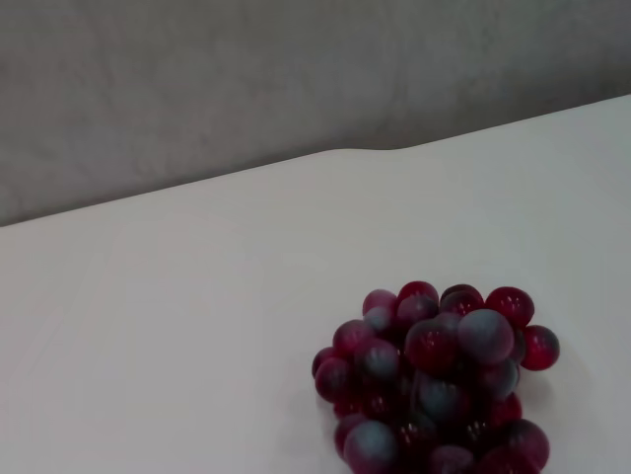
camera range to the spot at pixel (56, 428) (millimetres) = 297
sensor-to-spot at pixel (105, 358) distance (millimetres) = 329
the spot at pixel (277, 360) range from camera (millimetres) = 306
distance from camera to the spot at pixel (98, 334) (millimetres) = 346
